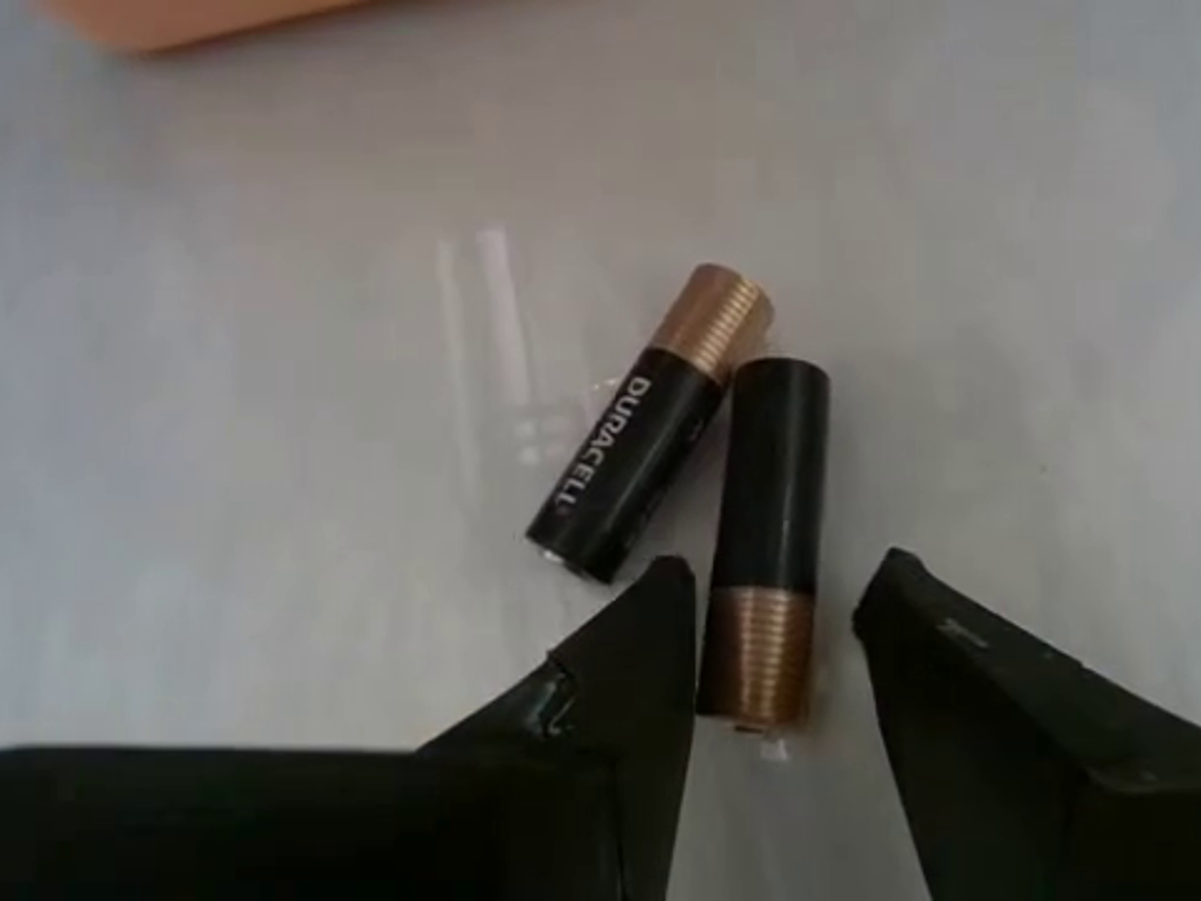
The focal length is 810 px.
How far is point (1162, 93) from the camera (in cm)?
12.3
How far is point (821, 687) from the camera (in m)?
0.101
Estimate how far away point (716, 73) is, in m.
0.140
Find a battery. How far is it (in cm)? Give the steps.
Pixel: (606, 496)
Endpoints: (563, 564), (744, 279)
Apparent span = √((744 − 563)² + (564 − 279)²) = 338 px
Real span ≈ 4.5 cm
Distance from the camera = focal length × real span / apparent span = 810 × 4.5 / 338 = 10.8 cm
